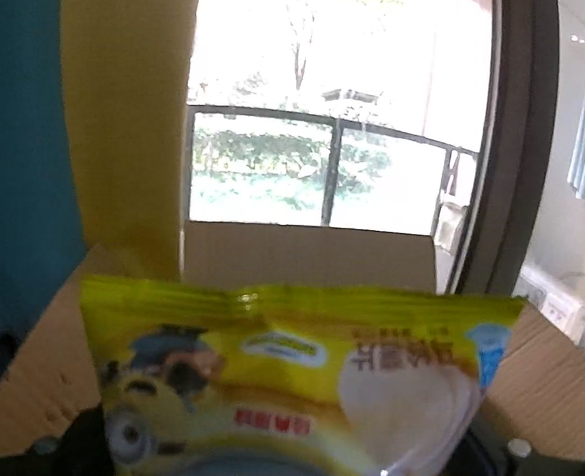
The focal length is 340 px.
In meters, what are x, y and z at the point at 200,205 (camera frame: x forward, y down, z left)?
(1.736, -0.173, 0.475)

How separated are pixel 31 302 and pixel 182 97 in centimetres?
16.3

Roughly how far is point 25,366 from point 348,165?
73.67 inches

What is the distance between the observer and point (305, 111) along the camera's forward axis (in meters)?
1.71

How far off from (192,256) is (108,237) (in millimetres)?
95

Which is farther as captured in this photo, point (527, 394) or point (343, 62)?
point (343, 62)

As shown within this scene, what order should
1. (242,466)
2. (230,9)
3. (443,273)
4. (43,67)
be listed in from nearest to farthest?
(242,466) < (43,67) < (230,9) < (443,273)

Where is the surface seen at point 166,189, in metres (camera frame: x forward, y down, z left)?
(0.218, -0.034, 0.084)

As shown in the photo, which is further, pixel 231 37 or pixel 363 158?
pixel 363 158

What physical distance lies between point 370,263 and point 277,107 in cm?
152.2

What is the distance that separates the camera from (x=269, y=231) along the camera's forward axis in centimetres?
31.7

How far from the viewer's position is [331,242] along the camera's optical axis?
332 millimetres

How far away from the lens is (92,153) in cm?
16.6

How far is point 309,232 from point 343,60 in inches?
67.94

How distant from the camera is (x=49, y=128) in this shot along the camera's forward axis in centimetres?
13.5

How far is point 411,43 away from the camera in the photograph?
1.77 meters

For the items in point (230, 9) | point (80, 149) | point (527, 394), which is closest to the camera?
point (80, 149)

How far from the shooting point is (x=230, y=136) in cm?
164.7

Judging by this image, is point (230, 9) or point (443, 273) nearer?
point (230, 9)

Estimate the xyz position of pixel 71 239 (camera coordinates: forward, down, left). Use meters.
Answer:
(0.176, -0.003, 0.133)

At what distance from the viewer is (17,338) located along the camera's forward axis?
0.19 metres

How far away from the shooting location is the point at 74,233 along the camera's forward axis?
0.578ft

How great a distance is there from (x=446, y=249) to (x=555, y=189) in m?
0.85
